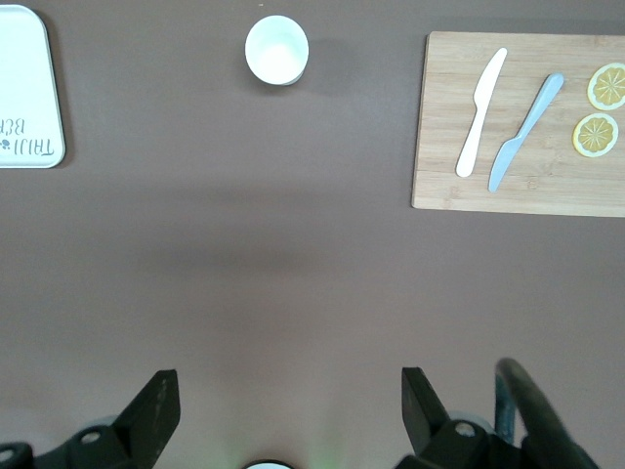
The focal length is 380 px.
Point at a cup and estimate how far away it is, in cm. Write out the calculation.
Pixel: (276, 43)
Edges: (245, 50), (308, 50)
Apparent span = 308 − 245 = 63 px
Actual span ≈ 7.6 cm
Distance from the camera = focal length × actual span ÷ apparent span = 380 × 7.6 ÷ 63 = 45.8 cm
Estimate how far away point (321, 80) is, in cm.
53.0
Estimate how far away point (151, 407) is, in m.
0.12
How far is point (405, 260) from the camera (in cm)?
58.2
